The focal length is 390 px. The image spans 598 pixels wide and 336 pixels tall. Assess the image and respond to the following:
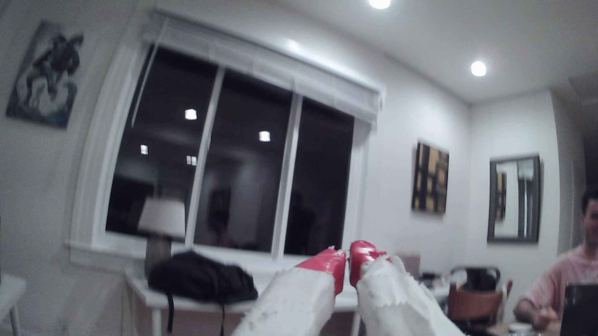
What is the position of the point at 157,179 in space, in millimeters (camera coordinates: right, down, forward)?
(-607, 13, 1390)

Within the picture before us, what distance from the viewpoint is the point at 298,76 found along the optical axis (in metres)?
1.740

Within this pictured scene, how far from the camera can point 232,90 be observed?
63.89 inches

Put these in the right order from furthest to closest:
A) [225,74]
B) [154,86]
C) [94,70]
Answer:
[225,74] > [154,86] > [94,70]

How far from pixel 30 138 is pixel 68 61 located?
34.9cm

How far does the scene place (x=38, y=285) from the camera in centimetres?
101.7

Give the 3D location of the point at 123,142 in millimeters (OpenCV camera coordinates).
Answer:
(-739, -131, 1319)

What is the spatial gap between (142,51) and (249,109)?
1.860 feet

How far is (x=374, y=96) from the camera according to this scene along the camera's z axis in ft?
6.519

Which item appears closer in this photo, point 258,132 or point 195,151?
point 195,151

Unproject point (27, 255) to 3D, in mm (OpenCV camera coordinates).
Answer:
(-1091, 305, 1006)

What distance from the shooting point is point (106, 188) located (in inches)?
48.98

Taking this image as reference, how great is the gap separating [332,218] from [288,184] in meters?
0.291

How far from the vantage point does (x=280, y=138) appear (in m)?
1.736

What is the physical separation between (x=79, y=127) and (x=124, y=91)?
24.2cm

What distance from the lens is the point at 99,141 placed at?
4.058 ft

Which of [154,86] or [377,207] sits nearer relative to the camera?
[154,86]

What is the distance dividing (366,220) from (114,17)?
5.121 ft

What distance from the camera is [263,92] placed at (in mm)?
1708

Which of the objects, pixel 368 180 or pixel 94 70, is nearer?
pixel 94 70

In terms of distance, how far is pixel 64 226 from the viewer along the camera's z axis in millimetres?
1127

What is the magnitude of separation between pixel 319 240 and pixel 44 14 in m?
1.725

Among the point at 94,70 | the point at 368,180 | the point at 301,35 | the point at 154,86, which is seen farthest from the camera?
the point at 368,180
